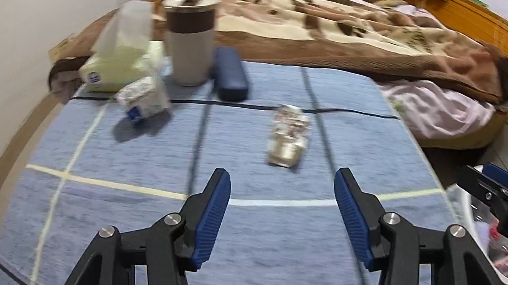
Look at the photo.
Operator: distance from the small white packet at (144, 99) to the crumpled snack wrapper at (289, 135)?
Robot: 7.1 inches
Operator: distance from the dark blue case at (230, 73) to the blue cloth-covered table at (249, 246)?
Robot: 10.1 inches
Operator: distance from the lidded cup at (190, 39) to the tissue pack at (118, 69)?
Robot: 4.9 inches
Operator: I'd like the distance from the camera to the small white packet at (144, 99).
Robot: 9.9 inches
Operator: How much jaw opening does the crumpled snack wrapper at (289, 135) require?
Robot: 1.7 inches
